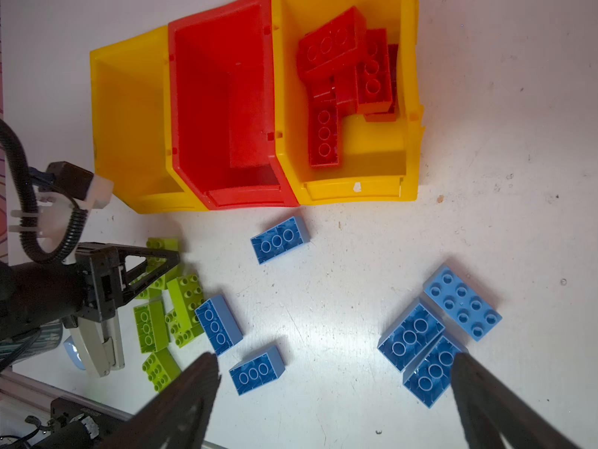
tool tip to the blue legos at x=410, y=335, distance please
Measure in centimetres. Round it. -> 19
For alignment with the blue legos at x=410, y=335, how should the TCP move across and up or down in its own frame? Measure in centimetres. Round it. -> right: 8; down: 12
